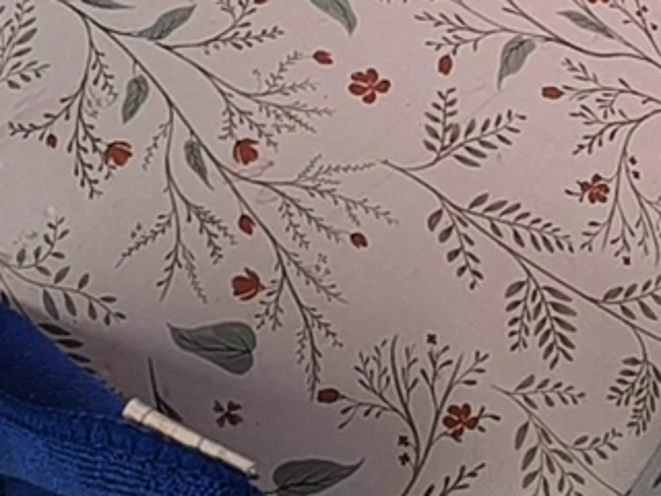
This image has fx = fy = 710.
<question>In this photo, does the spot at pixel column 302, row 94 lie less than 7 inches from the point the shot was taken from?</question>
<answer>No</answer>
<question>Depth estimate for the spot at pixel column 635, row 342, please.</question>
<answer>27.2 centimetres</answer>
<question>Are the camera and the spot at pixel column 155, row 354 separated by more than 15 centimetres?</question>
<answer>Yes</answer>
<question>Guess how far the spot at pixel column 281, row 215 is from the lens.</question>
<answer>27.7 centimetres</answer>
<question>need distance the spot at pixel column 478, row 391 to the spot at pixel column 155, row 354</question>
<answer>12.3 centimetres</answer>
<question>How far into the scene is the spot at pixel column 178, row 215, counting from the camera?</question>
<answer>27.4 centimetres</answer>
